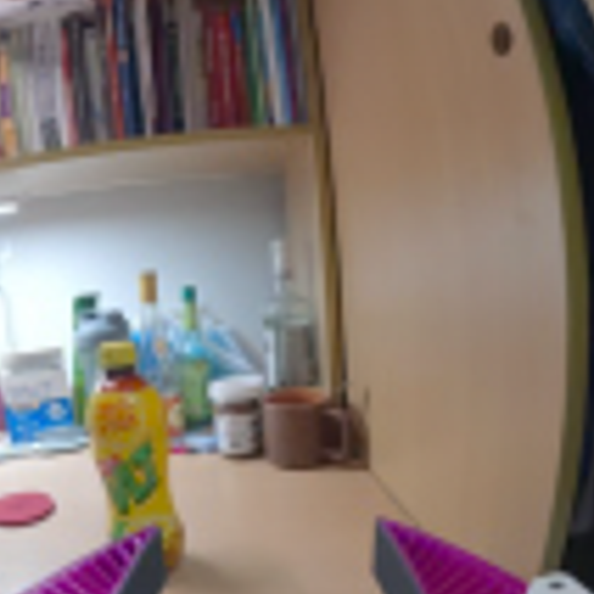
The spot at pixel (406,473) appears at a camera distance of 513mm.
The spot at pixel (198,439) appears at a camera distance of 739mm.
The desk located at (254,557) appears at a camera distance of 411mm.
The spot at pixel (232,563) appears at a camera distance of 403mm.
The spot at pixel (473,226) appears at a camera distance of 371mm.
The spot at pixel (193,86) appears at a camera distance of 690mm.
